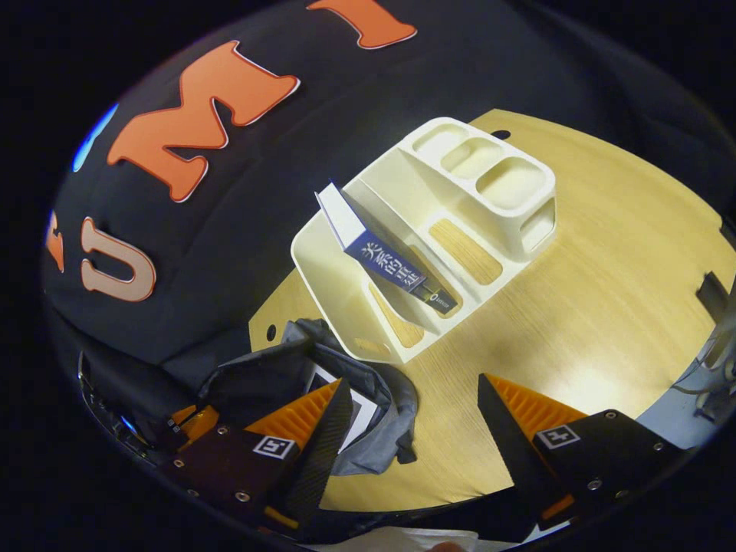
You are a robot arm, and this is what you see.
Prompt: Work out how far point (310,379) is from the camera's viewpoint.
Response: I'd say 42.5 centimetres.

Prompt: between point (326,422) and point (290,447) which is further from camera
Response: Point (326,422) is more distant.

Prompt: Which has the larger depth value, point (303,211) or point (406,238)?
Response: It's point (303,211).

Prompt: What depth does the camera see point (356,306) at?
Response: The depth is 42.5 centimetres.

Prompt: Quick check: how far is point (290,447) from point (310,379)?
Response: Just about 39.6 centimetres.

